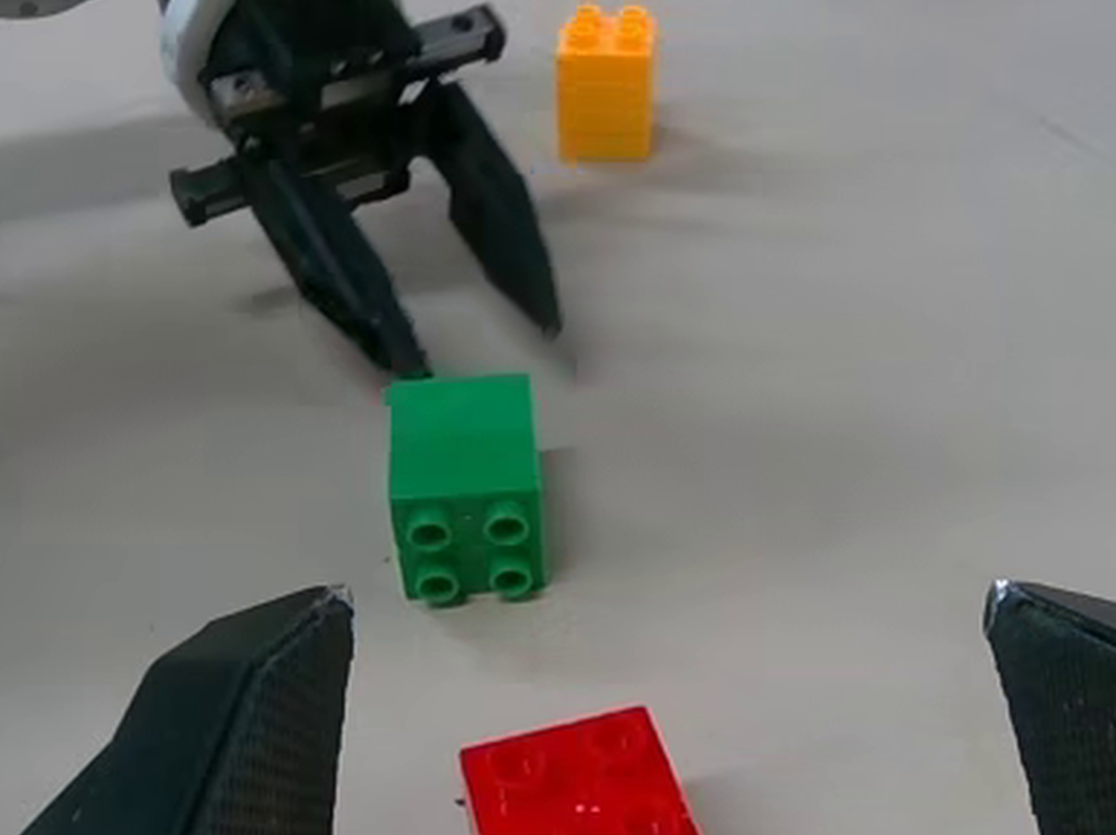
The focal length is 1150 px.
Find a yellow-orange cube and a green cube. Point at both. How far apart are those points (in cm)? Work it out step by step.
Yellow-orange cube: pixel (607, 50), depth: about 36.9 cm
Green cube: pixel (465, 439), depth: about 24.1 cm
Gap across the image: about 13.6 cm
Depth gap = 36.9 - 24.1 = 12.8 cm
Total distance = sqrt(gap across the image^2 + depth gap^2) = sqrt(13.6^2 + 12.8^2) = 18.7 cm
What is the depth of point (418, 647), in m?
0.25
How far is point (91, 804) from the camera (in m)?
0.07
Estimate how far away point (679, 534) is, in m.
0.27
